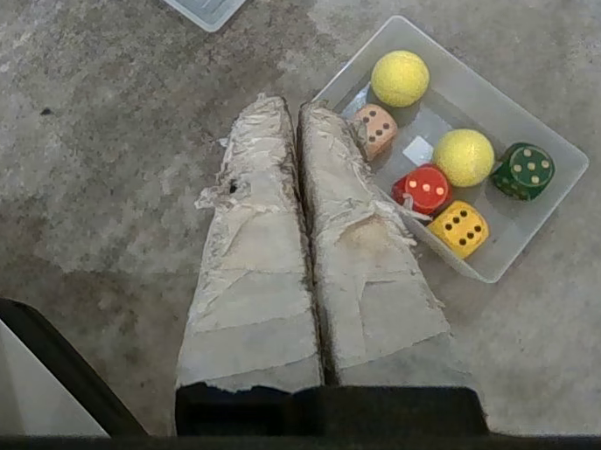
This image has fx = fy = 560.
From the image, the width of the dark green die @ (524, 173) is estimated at 5.4 centimeters.
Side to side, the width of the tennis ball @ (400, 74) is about 6.3 centimeters.
